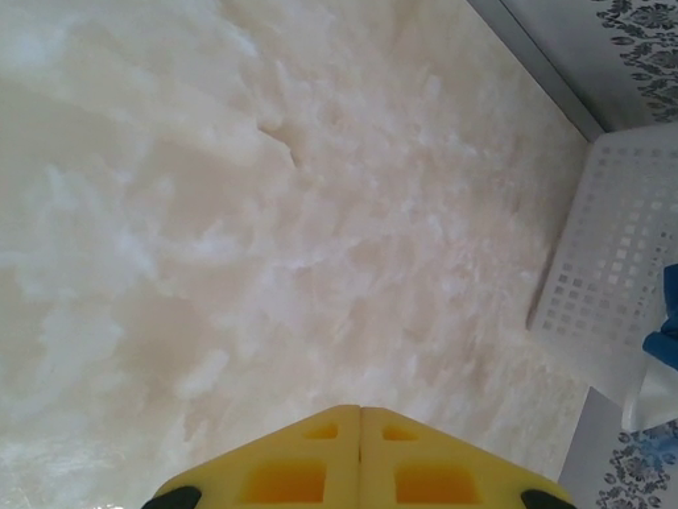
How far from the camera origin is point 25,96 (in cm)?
15.2

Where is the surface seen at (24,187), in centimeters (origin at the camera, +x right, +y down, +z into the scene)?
(-9.5, -2.0, 15.8)

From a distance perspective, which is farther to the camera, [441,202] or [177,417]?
[441,202]

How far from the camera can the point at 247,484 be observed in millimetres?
70

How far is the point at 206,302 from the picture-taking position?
0.706 feet

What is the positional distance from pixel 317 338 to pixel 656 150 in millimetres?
312

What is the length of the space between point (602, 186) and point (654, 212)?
58 mm

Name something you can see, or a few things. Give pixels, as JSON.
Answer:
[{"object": "white mesh basket", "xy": [629, 239]}]

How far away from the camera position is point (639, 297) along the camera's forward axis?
0.370 m

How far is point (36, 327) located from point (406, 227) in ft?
0.623

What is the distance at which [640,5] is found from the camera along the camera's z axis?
29.7cm

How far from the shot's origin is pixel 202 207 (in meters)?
0.202

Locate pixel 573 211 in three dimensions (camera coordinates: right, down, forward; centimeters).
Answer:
(20.5, -3.8, 44.5)

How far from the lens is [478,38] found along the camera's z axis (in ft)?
0.974

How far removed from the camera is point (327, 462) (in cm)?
7.3

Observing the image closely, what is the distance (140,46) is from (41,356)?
0.108 metres

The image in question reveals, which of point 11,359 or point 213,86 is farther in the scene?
point 213,86
